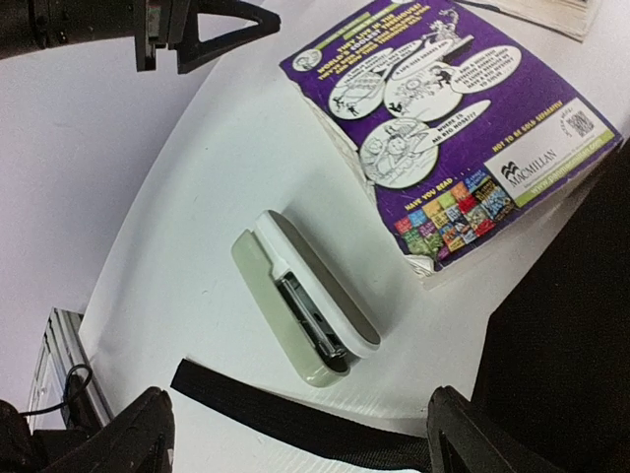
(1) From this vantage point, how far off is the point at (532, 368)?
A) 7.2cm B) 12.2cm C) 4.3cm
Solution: B) 12.2cm
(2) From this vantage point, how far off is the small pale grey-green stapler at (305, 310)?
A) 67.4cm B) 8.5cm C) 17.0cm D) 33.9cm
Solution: C) 17.0cm
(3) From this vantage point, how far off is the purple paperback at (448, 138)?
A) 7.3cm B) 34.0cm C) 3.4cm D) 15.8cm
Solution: D) 15.8cm
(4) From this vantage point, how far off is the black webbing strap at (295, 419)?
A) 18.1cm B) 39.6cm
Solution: A) 18.1cm
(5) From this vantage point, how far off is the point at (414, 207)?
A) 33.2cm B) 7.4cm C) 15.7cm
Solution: C) 15.7cm
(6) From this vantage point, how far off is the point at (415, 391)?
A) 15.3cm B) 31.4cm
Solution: A) 15.3cm
